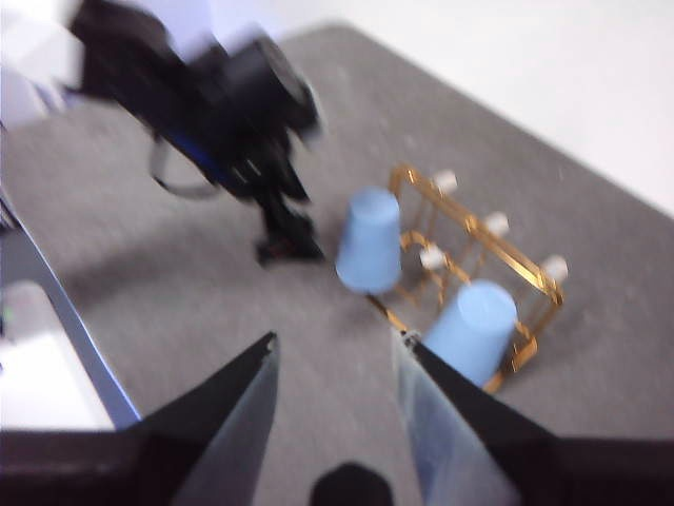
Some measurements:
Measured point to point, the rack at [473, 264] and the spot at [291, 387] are 30.8 centimeters apart.
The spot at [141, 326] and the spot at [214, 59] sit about 35.5 centimeters from each other.
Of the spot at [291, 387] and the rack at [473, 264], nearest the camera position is the spot at [291, 387].
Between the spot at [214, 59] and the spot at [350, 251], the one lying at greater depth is the spot at [350, 251].
